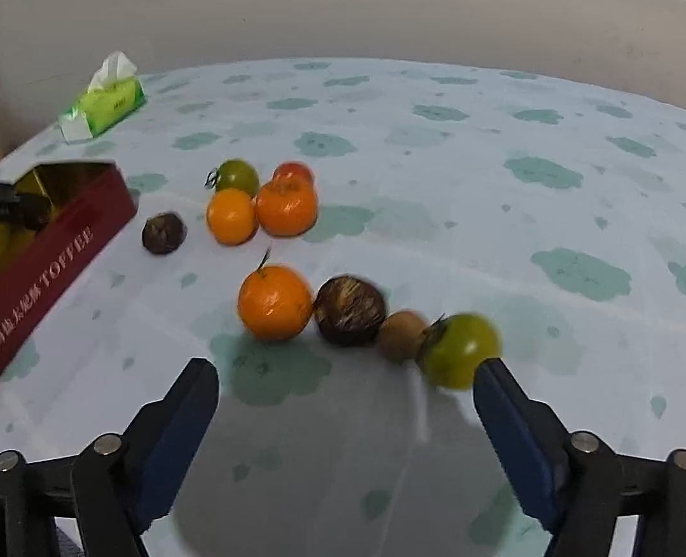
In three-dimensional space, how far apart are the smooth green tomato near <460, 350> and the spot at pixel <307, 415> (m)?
Best guess: 0.076 meters.

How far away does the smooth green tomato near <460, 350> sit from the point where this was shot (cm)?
The smooth green tomato near <460, 350> sits about 15.8 centimeters away.

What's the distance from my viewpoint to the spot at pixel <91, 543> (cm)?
About 4.3 centimeters.

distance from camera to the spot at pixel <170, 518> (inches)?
Around 5.5 inches.

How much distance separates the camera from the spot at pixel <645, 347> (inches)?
6.8 inches or so.

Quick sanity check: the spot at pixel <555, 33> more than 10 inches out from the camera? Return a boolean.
true

